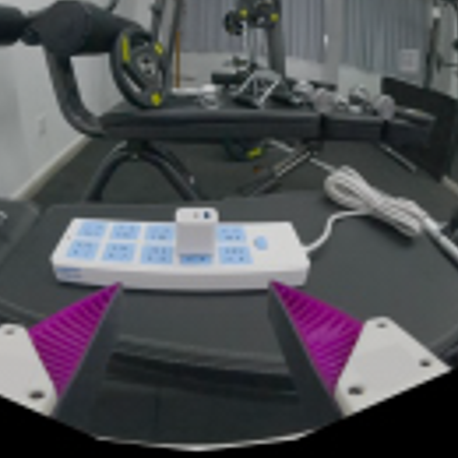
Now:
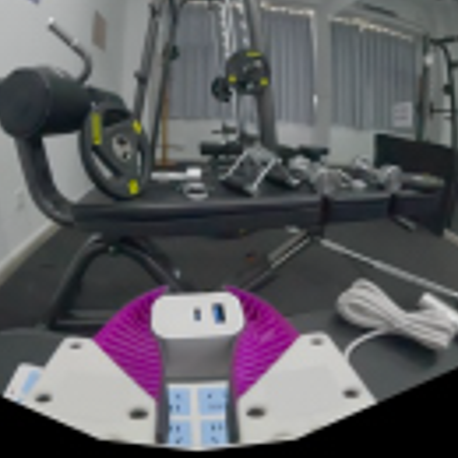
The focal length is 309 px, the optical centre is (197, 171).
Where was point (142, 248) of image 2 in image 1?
[161, 154]
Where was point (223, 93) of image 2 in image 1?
[235, 26]
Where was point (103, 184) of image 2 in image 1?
[131, 95]
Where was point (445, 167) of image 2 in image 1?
[445, 112]
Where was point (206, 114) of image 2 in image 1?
[217, 47]
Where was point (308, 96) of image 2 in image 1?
[318, 35]
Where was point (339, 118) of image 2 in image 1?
[349, 58]
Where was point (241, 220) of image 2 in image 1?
[249, 128]
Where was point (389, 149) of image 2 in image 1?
[395, 92]
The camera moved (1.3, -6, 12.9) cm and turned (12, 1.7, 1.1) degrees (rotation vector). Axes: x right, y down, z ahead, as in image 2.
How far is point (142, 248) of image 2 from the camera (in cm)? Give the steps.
Same point in image 1: (161, 154)
Lens distortion: small
With the camera's turn undone = (161, 154) rotated by (-12, -1.7, -1.1) degrees = (152, 220)
Parallax in y = 220 - 248 = -28 px
Pixels from centre = 220 - 171 = 49 px
Depth = (focal length * move down - pixels from centre * move ahead) / parallax = (309 * (-6) - 49 * 12.9) / (-28) = (-1854 - 632.1) / (-28) = -2486.1 / (-28) = 88.8 cm
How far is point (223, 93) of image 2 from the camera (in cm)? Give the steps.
Same point in image 1: (235, 26)
Lens distortion: too large to triangulate
Depth ~ 334.0 cm
